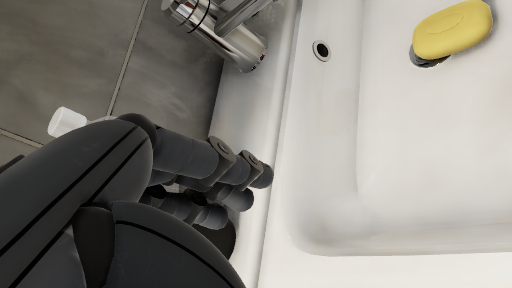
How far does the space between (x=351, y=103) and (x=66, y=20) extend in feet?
1.108

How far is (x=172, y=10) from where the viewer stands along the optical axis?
0.475m

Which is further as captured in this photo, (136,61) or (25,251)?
(136,61)

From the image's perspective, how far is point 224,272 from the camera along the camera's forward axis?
0.283 ft

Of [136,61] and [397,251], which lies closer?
[397,251]

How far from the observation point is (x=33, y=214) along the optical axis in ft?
0.230

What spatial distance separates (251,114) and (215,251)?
427 mm

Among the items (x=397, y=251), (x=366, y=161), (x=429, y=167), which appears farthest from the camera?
(x=366, y=161)

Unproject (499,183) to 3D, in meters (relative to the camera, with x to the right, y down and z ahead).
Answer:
(0.212, 0.034, 0.376)

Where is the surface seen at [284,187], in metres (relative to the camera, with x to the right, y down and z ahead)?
(0.029, 0.045, 0.443)

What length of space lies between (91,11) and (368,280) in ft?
1.343

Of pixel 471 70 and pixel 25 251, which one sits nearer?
pixel 25 251

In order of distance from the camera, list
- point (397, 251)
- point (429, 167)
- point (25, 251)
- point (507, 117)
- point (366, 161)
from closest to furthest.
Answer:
point (25, 251)
point (397, 251)
point (507, 117)
point (429, 167)
point (366, 161)

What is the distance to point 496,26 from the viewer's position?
0.445 metres

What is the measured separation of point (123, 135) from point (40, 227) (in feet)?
0.126

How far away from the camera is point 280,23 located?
54.4 cm

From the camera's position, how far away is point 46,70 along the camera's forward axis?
44.5 cm

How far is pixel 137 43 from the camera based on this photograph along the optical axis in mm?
529

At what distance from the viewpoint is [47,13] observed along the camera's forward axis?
1.502ft

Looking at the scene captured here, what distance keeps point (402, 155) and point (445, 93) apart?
7.9 cm

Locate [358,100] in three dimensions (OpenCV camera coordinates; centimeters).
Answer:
(12.6, -5.3, 52.9)

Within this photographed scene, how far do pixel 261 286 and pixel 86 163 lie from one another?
34.8 centimetres

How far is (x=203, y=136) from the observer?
570 millimetres
